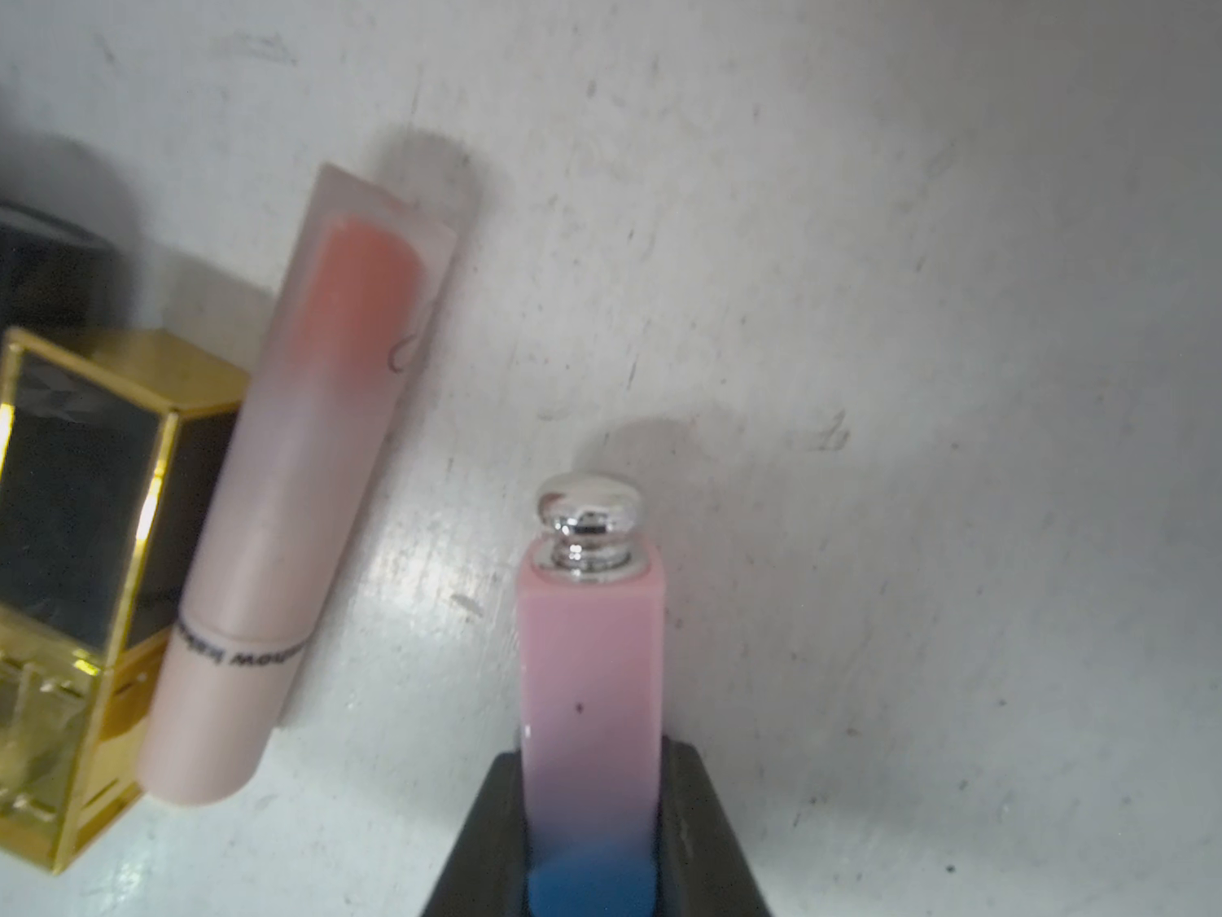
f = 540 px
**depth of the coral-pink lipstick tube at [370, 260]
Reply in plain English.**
Close to 6.8 cm.

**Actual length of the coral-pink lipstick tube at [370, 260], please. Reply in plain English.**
It's 9.1 cm long.

